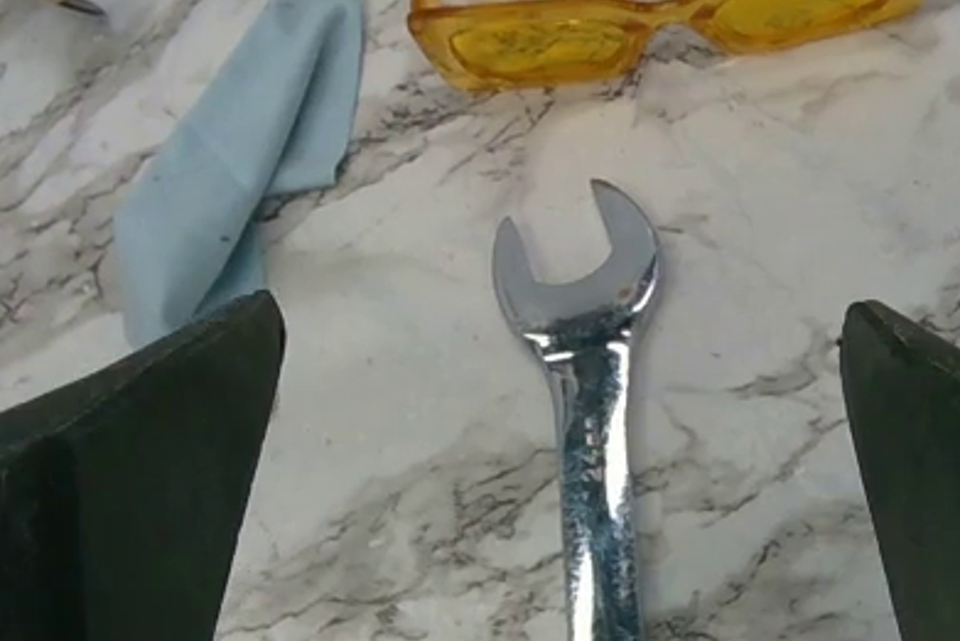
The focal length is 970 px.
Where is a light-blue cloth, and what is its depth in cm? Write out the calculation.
Position in the image: (266, 133)
Edges: (125, 332), (362, 12)
Apparent size = √((362 - 125)² + (332 - 12)²) = 398 px
Actual size ≈ 12.5 cm
Depth = focal length × actual size / apparent size = 970 × 12.5 / 398 = 30.5 cm
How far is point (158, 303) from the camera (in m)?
0.265
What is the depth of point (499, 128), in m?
0.297
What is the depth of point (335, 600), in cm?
25.1
